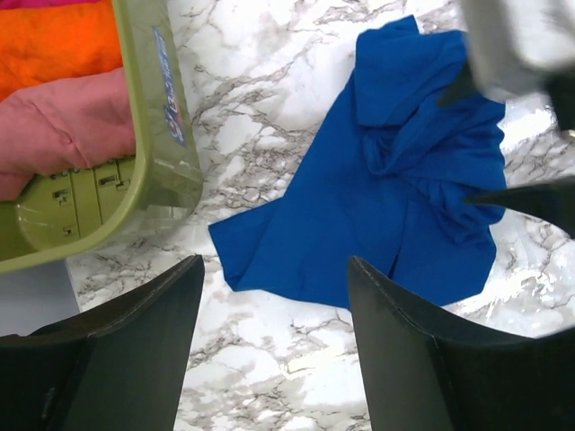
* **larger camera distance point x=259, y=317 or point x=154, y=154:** point x=259, y=317
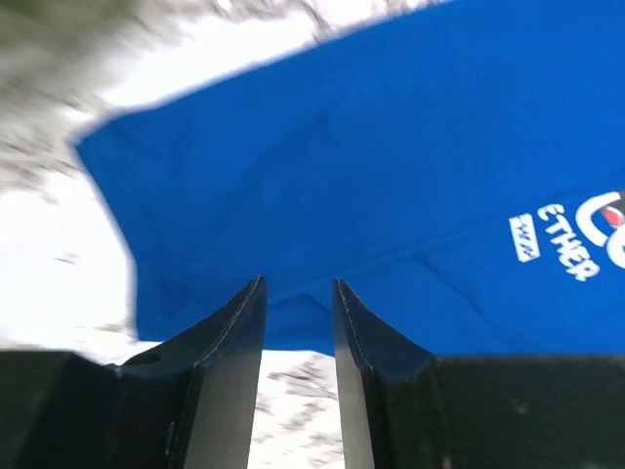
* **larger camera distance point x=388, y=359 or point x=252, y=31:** point x=252, y=31
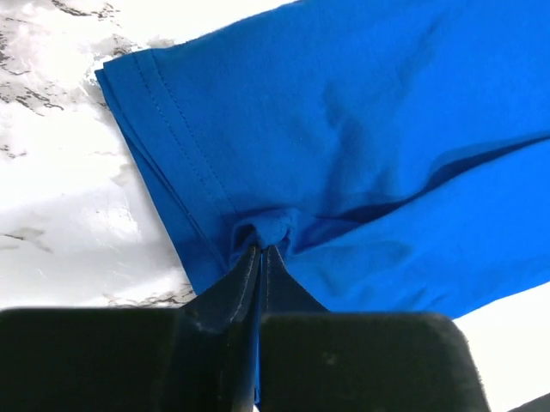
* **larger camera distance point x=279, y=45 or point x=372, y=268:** point x=372, y=268
